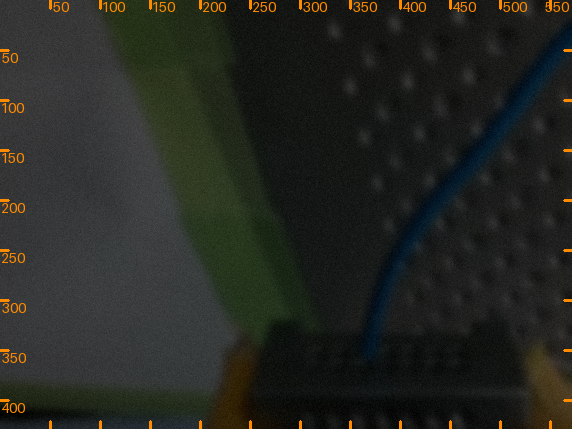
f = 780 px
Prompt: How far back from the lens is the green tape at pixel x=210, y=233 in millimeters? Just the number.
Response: 337

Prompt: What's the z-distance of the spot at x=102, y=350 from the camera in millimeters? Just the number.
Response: 431

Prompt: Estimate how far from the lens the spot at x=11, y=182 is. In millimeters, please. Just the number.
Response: 361

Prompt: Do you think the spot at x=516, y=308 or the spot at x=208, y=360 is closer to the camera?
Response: spot at x=516, y=308

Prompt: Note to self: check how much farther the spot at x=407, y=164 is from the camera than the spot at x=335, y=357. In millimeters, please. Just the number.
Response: 156

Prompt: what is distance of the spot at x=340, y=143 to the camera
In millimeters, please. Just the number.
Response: 284

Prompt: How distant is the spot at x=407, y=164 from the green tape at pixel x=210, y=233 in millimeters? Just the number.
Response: 97

